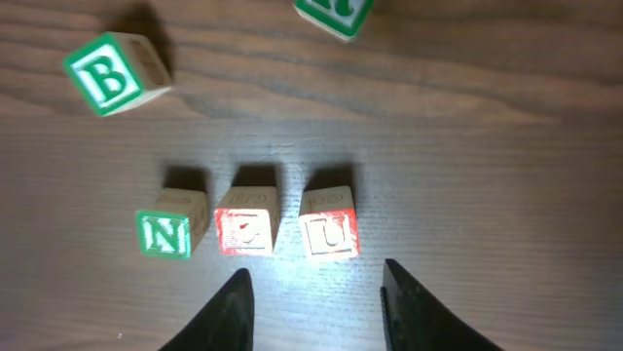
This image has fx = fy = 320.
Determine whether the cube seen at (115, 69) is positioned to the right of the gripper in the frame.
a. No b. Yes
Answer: a. No
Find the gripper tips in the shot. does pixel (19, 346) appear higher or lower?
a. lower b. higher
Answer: a. lower
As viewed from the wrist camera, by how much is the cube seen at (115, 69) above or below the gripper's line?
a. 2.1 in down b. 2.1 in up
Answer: b. 2.1 in up
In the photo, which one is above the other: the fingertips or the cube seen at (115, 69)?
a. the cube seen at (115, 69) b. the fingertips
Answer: a. the cube seen at (115, 69)
